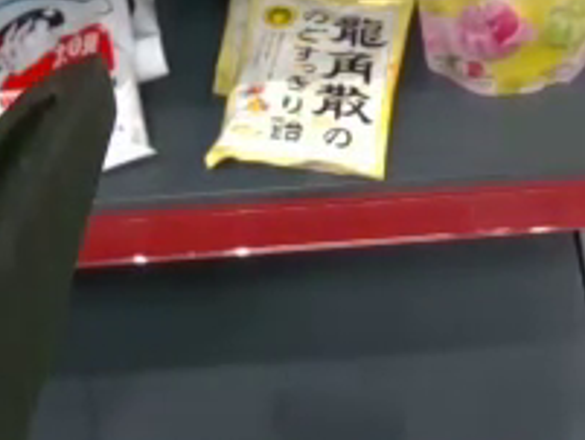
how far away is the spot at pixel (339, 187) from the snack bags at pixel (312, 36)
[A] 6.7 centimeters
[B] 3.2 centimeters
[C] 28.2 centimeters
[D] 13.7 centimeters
[D] 13.7 centimeters
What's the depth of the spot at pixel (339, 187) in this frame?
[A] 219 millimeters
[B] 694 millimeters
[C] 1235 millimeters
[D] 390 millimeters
[B] 694 millimeters
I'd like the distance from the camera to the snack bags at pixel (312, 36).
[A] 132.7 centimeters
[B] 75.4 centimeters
[B] 75.4 centimeters
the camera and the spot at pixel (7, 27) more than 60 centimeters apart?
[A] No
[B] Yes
[B] Yes
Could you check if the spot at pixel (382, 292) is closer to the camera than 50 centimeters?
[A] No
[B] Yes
[A] No
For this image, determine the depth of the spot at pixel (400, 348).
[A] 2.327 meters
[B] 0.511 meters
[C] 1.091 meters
[C] 1.091 meters
